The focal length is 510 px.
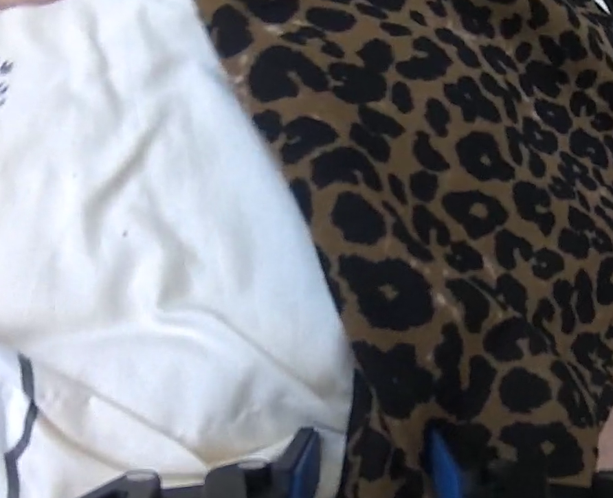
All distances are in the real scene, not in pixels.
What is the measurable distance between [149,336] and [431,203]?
117 millimetres

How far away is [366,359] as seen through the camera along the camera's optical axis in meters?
0.15

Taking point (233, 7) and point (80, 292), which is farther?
point (233, 7)

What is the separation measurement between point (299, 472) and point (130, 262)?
85 millimetres

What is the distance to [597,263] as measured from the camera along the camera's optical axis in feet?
0.74

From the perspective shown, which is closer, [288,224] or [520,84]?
[288,224]

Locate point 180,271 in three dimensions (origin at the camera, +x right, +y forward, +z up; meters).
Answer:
(-0.039, 0.156, -0.006)

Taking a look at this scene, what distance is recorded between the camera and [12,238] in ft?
0.47

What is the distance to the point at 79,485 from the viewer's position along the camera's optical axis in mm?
121

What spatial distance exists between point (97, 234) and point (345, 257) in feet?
0.26

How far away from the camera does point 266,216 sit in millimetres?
173

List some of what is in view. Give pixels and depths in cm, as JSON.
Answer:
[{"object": "white bed cover", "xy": [70, 181], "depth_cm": 15.7}, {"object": "leopard-print garment", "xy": [448, 112], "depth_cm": 21.5}]

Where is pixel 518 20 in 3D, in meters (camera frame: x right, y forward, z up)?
(0.116, 0.258, 0.137)

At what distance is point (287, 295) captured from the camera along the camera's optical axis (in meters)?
0.17

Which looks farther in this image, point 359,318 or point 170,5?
point 170,5

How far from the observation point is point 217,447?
5.49 inches

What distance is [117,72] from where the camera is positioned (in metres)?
0.17

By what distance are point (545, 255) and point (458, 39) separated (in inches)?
4.61
